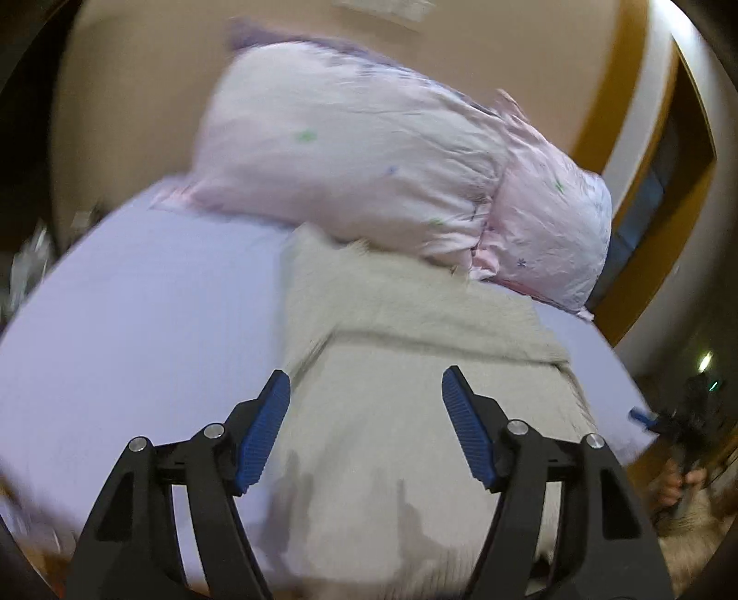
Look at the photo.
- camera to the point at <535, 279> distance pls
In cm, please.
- 56.1 cm
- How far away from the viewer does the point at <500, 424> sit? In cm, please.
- 7.7 cm
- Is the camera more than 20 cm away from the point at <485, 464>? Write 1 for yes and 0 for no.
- 0
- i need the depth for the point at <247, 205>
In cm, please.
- 38.1 cm
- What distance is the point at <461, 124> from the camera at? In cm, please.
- 40.1 cm
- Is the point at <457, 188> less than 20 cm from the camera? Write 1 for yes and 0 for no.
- 0
